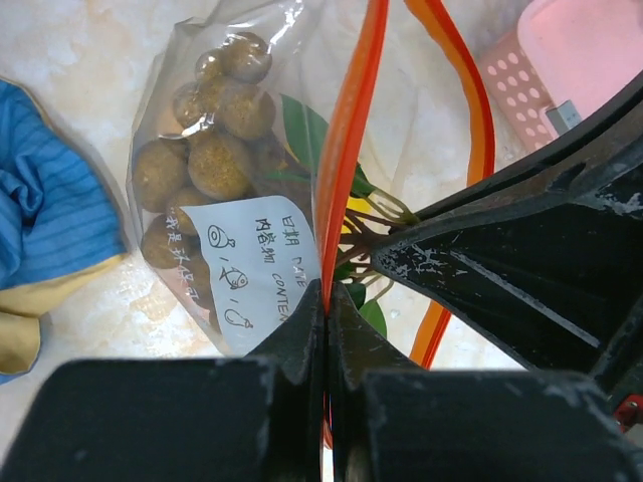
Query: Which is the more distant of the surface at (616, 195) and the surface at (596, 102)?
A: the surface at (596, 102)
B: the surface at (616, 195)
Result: A
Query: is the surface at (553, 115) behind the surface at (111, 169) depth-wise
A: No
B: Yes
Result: A
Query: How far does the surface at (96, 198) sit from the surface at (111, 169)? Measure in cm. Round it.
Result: 3 centimetres.
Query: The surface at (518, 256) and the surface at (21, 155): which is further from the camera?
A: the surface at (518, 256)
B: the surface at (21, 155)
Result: B
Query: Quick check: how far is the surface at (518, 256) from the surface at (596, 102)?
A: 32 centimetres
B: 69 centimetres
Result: A
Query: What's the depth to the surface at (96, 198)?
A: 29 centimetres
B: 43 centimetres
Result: A
